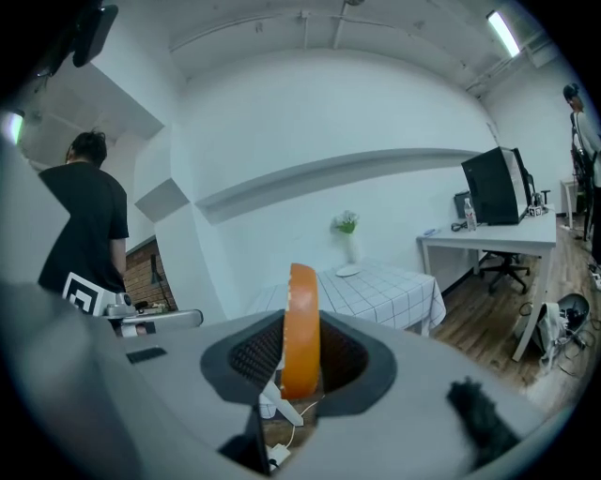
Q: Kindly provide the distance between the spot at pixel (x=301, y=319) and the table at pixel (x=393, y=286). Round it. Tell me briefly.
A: Estimated: 53 centimetres.
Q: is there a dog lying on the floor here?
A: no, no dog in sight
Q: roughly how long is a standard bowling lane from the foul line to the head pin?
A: it's about 60 feet, or roughly 18.3 meters.
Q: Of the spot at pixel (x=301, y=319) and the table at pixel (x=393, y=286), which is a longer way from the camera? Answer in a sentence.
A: The table lies farther out.
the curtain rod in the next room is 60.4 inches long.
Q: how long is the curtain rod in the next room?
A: the curtain rod is 60.4 inches long.
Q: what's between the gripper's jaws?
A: an orange, curved object
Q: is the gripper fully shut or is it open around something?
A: it's partly open, with its jaws around something.
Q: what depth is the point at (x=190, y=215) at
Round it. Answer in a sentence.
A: I'd say 76 centimetres.
